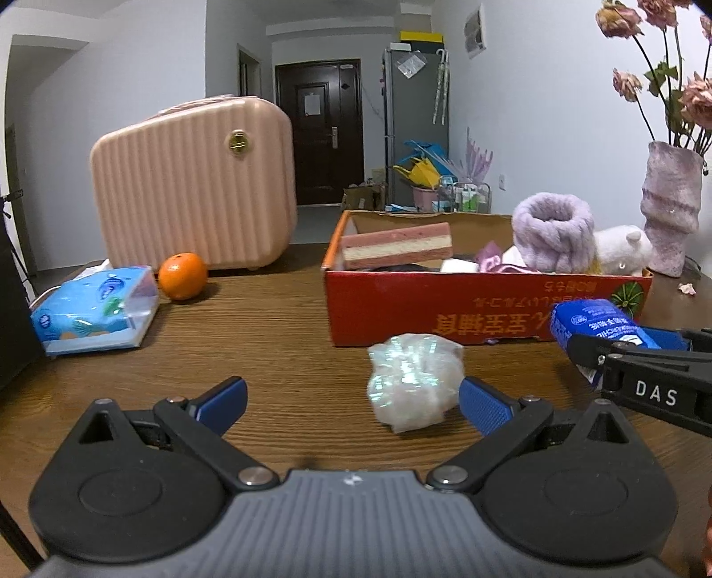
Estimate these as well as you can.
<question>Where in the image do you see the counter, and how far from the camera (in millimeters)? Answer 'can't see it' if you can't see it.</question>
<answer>(276, 338), 302 mm</answer>
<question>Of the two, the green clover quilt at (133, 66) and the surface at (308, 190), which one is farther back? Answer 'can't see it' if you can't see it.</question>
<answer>can't see it</answer>
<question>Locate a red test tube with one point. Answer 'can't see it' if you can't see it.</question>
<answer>can't see it</answer>
